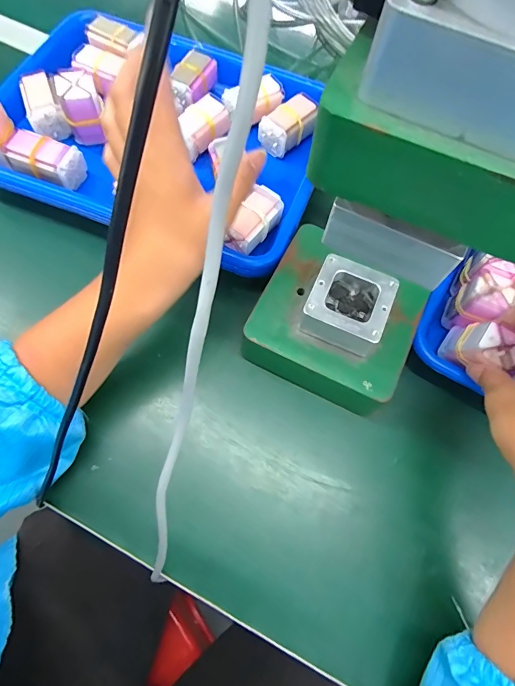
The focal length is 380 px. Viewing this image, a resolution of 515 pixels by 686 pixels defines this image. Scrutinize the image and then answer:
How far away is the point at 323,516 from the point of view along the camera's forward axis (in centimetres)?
29.4

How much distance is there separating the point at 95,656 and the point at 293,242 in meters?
0.42

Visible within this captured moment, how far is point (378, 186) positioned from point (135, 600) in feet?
1.45

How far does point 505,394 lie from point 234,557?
0.22 metres

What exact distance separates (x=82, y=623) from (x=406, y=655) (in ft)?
0.95

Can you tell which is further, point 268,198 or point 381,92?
point 268,198

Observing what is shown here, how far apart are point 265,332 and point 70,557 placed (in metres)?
0.30

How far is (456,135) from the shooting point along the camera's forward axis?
0.12 metres

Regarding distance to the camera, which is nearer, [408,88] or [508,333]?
[408,88]

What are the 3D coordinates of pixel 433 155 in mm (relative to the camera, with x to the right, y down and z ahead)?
(57, -61, 123)

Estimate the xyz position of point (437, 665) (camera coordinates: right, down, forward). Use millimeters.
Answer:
(111, 200, 237)

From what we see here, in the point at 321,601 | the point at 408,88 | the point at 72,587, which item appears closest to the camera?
the point at 408,88

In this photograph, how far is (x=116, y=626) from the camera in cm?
37.5

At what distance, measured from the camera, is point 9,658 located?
324mm

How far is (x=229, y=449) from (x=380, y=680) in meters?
0.19

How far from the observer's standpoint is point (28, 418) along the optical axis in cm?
24.0

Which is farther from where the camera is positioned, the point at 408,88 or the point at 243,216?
the point at 243,216

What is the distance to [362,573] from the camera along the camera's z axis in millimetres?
284

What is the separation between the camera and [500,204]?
5.13 inches

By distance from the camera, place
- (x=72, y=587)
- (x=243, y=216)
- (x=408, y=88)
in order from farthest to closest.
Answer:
(x=72, y=587) → (x=243, y=216) → (x=408, y=88)

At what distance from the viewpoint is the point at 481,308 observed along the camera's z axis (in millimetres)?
311

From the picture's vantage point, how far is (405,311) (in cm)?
31.5

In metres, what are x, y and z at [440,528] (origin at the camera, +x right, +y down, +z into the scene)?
(0.148, 0.151, 0.310)
